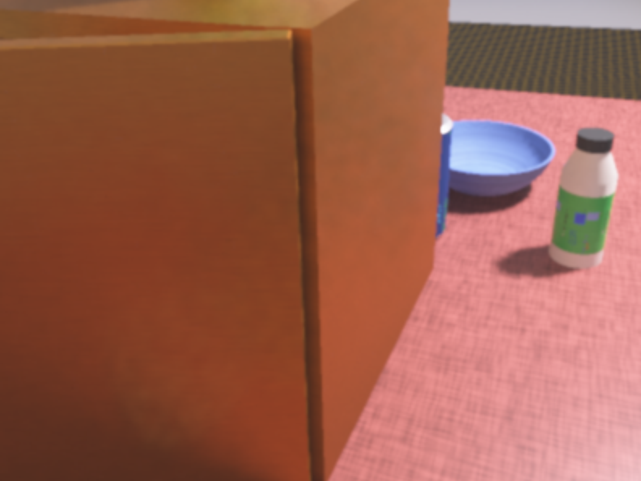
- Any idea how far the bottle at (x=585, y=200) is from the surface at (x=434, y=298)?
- approx 15.8 cm
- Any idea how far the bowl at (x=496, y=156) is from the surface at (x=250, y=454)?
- approx 54.2 cm
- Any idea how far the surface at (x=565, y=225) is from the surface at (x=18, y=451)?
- approx 48.9 cm
